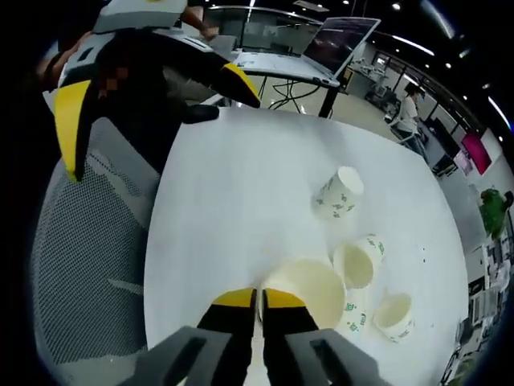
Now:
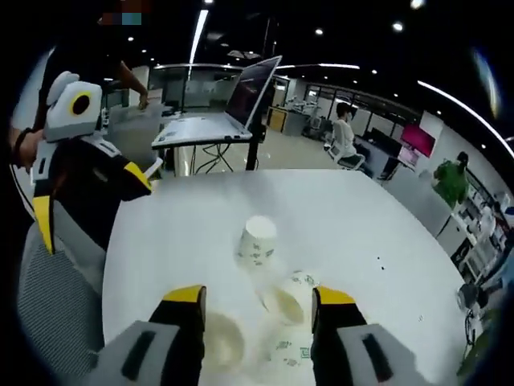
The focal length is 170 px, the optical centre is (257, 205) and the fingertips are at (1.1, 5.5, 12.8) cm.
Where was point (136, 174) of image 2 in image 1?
[241, 77]
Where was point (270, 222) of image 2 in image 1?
[359, 178]
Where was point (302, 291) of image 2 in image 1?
[376, 256]
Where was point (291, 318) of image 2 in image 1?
[354, 280]
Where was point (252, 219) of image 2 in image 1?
[342, 170]
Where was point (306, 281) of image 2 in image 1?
[379, 247]
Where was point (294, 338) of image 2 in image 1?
[357, 302]
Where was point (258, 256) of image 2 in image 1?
[340, 207]
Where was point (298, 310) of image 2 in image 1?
[366, 274]
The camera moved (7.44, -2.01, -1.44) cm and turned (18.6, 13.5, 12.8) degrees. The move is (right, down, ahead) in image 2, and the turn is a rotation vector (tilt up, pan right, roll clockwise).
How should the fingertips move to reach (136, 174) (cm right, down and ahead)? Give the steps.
In image 1: (241, 77)
Lens distortion: too large to triangulate
Estimated depth ≈ 16.1 cm
Right of the camera ≈ -14.2 cm
Down from the camera ≈ -3.7 cm
Offset = (right, down, depth) - fingertips = (-14.2, -3.7, 16.1) - (1.1, 5.5, 12.8) = (-15.3, -9.2, 3.3) cm
Is that point where the fingertips would close? no
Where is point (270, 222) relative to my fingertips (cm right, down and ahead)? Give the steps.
In image 1: (359, 178)
Lens distortion: too large to triangulate
Estimated depth ≈ 28.1 cm
Right of the camera = (x - centre x) · depth / focal length = (270 - 257) · 28.1 / 170 = 2.1 cm
Down from the camera = (y - centre y) · depth / focal length = (222 - 205) · 28.1 / 170 = 2.8 cm
Offset = (right, down, depth) - fingertips = (2.1, 2.8, 28.1) - (1.1, 5.5, 12.8) = (1.0, -2.7, 15.3) cm
Is that point where the fingertips would close? no
